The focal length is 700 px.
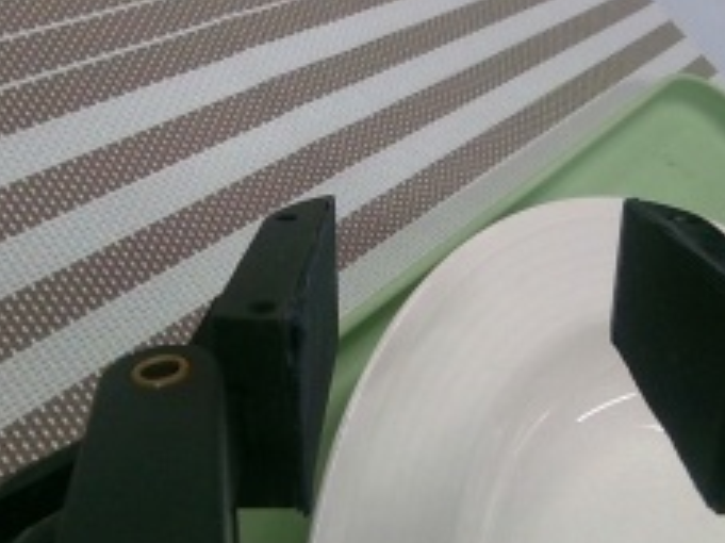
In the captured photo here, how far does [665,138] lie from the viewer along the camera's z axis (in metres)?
0.264

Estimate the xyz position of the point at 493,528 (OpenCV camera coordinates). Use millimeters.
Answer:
(30, 59, 159)

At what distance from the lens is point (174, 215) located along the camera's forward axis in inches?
6.61

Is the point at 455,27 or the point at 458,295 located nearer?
the point at 458,295

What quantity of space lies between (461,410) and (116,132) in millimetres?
106

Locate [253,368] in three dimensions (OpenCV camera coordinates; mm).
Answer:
(-11, 10, 71)

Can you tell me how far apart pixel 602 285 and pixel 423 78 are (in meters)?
0.098

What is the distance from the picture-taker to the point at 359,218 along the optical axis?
0.189 metres

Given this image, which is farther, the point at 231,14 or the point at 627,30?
the point at 627,30

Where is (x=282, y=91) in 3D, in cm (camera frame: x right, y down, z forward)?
(-2.3, -5.2, 20.0)

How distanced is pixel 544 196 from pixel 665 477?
3.53 inches

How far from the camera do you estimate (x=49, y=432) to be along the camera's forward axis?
136 millimetres

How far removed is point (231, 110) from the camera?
18.9 centimetres

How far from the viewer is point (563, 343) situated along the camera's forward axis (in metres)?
0.162

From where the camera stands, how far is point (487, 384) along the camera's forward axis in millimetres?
145

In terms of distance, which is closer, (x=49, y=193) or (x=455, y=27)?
(x=49, y=193)

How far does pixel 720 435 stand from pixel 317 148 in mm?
142

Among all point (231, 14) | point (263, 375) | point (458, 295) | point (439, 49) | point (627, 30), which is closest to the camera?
point (263, 375)

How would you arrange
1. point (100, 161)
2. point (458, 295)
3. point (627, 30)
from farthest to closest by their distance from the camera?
1. point (627, 30)
2. point (100, 161)
3. point (458, 295)

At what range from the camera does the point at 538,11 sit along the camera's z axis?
0.907 feet

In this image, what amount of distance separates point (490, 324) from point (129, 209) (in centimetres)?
8.7

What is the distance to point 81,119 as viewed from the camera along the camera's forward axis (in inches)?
6.68

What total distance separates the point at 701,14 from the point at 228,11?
0.255 m
